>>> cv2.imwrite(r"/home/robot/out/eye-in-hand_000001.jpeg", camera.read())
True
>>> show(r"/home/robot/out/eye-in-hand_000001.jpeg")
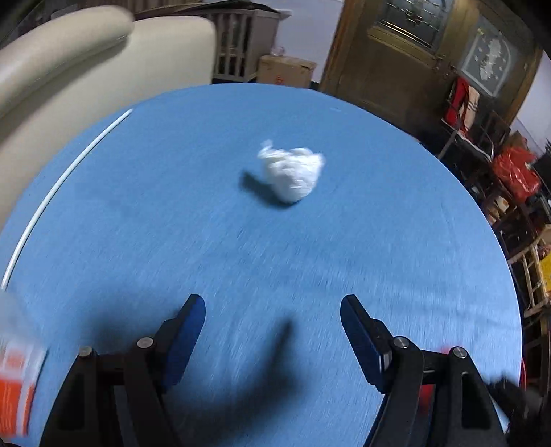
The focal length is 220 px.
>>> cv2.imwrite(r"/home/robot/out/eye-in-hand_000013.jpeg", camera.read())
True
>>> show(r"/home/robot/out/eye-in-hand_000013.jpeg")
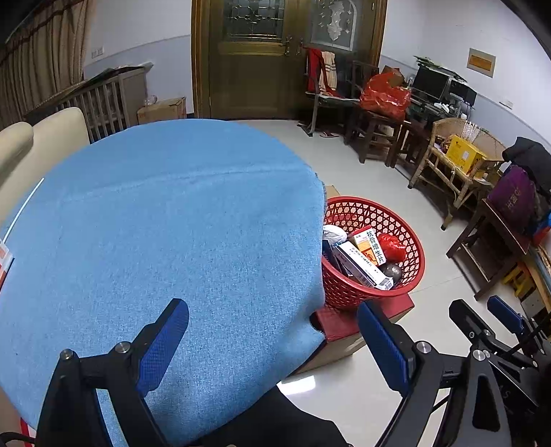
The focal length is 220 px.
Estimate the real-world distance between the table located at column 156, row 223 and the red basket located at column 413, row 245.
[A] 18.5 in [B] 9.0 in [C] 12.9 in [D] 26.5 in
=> A
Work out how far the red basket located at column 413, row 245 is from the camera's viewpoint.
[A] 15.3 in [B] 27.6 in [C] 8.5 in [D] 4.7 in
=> A
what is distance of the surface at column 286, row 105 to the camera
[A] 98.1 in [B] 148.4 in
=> A
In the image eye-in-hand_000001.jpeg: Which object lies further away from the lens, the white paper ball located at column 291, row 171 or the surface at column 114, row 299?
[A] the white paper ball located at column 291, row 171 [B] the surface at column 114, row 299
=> A
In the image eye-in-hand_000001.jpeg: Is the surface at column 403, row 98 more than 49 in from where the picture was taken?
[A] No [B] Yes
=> B
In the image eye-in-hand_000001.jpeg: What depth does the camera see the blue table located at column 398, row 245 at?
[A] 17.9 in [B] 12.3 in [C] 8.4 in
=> C
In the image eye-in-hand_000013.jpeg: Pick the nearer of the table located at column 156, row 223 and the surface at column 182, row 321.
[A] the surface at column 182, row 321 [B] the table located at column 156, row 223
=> A
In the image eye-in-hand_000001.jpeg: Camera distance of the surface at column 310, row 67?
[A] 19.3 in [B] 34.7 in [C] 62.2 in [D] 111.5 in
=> C
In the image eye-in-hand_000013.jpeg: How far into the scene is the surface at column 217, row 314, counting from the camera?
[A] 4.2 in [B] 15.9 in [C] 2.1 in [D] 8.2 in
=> D
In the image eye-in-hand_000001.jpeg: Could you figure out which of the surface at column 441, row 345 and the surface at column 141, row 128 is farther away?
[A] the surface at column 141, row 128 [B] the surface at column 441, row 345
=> A
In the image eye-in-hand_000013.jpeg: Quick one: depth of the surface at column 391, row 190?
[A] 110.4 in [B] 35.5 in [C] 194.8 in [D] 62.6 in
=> D
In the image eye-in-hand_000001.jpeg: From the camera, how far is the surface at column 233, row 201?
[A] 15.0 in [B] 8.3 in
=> B
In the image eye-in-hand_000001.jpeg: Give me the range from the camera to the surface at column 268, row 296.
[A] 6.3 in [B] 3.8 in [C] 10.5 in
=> A
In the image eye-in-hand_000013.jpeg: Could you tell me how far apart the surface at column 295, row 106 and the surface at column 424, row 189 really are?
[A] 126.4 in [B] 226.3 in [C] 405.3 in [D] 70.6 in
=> D
